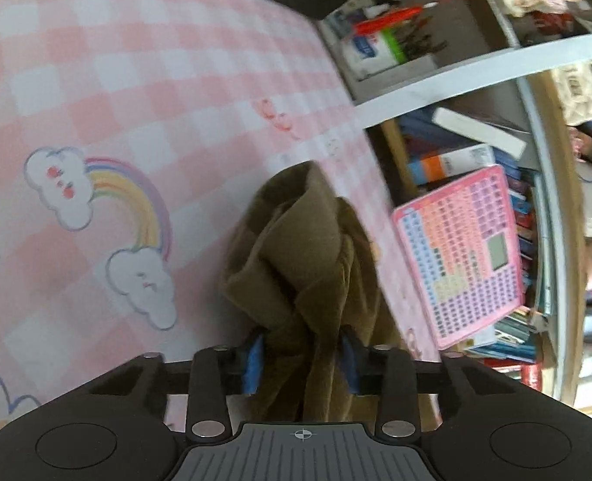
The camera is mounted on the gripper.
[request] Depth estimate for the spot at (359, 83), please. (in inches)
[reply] 20.3 in
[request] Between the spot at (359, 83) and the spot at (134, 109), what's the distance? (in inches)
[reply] 18.2 in
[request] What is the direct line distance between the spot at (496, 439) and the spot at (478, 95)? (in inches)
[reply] 29.6 in
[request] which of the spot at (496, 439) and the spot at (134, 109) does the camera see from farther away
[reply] the spot at (134, 109)
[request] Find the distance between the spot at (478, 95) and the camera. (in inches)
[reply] 23.3 in
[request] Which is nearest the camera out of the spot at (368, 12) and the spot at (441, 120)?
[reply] the spot at (441, 120)
